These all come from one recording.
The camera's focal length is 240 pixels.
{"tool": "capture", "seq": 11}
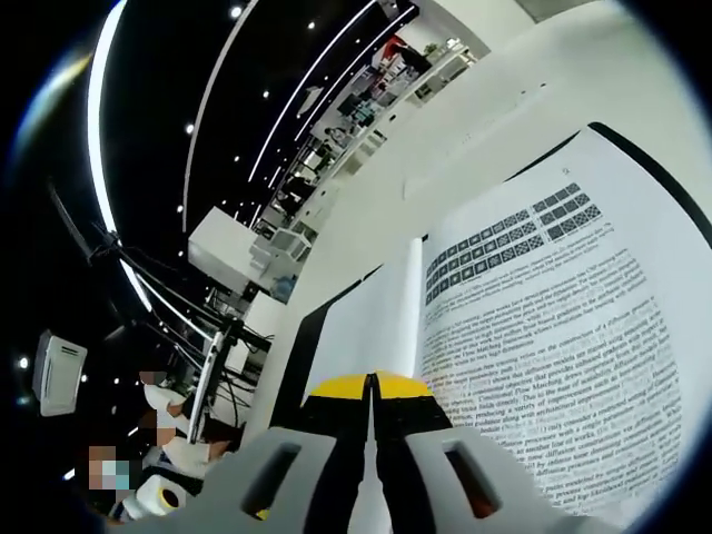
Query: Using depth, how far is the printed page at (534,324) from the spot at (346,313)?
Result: Just about 213 mm.
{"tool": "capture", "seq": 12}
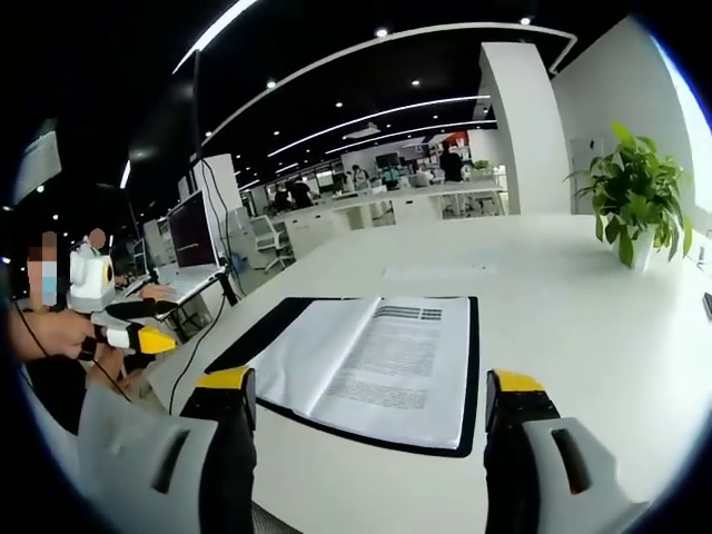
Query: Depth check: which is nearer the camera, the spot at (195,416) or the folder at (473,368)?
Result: The spot at (195,416) is nearer.
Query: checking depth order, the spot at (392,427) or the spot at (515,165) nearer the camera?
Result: The spot at (392,427).
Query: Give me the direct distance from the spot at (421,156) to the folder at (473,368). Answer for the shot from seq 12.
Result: They're about 5288 mm apart.
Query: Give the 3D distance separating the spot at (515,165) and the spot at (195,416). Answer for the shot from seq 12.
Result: The distance is about 2946 mm.
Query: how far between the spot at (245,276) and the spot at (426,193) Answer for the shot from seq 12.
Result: Roughly 2918 mm.
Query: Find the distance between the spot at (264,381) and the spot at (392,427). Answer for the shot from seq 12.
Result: I get 228 mm.
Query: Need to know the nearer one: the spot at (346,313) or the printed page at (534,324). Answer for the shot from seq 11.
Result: The printed page at (534,324), it seems.
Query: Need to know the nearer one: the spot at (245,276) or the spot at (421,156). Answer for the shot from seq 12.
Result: The spot at (245,276) sits closer.
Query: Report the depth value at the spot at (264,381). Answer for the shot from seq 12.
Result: About 331 mm from the camera.
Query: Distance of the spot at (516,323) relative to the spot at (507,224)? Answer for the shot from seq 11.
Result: It comes to 67 mm.
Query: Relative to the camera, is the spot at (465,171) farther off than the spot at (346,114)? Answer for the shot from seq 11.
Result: No.
